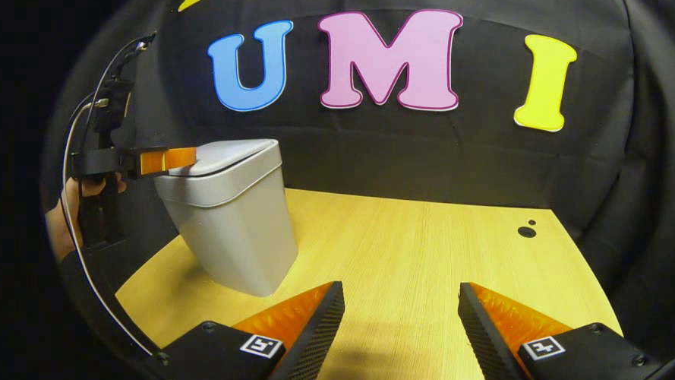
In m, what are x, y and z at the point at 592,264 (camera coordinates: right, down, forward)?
(0.858, 0.308, 0.440)

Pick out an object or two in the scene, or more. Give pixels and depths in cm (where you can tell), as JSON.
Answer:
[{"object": "thin cable", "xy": [77, 246]}, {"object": "desktop garbage bin", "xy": [236, 229], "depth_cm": 36.2}]

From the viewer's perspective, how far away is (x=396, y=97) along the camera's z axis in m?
0.532

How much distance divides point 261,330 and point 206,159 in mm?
339

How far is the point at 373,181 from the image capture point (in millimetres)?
711

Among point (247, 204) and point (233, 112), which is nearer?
point (247, 204)

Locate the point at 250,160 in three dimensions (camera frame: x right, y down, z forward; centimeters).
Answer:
(-13.7, -5.0, 36.0)

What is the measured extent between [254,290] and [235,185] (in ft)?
0.811

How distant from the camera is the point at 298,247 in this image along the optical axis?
0.582m

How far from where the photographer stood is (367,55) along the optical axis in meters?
0.485

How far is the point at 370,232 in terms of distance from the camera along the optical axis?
61.0cm

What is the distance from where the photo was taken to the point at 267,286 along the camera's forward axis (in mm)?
437

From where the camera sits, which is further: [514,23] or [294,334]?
[514,23]

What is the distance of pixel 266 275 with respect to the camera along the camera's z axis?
0.429m

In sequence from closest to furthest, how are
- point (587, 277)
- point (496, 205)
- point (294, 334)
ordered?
point (294, 334), point (587, 277), point (496, 205)

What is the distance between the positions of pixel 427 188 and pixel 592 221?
0.651 metres

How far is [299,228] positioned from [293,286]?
8.59 inches

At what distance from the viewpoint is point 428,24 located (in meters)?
0.394
